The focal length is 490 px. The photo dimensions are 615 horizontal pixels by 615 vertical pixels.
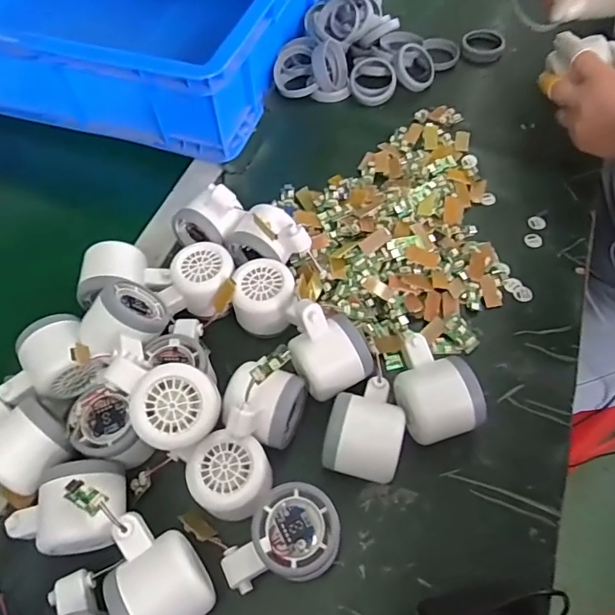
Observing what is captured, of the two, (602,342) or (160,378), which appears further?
(602,342)

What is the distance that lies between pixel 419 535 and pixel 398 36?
59.3cm

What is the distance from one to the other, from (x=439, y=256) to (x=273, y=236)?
0.160m

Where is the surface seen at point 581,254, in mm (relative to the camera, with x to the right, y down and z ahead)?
(272, -53, 491)

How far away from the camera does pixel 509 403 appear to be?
1.388 feet

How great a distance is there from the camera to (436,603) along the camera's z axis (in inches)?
13.40

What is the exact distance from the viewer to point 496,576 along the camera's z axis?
34.9cm

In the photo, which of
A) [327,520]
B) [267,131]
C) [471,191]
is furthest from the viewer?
[267,131]

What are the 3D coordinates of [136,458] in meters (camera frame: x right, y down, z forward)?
(-0.135, 0.119, 0.390)

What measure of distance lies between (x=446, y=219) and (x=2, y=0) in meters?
0.794

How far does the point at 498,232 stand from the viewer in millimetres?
512

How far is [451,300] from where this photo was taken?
18.51 inches

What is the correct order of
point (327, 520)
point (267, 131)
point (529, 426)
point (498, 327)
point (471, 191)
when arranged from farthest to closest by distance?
point (267, 131) → point (471, 191) → point (498, 327) → point (529, 426) → point (327, 520)

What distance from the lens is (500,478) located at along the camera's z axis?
39.0cm

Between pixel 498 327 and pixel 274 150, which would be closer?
pixel 498 327

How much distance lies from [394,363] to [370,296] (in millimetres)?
67

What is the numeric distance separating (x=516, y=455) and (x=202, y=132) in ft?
1.499

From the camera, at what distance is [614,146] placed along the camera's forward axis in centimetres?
48.5

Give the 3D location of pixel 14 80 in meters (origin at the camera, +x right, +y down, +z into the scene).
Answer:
(-0.349, -0.270, 0.588)

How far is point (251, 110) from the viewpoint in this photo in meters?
0.596

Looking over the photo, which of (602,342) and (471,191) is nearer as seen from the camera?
(471,191)

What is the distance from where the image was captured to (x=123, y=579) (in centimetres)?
31.8

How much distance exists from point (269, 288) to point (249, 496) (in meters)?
0.172
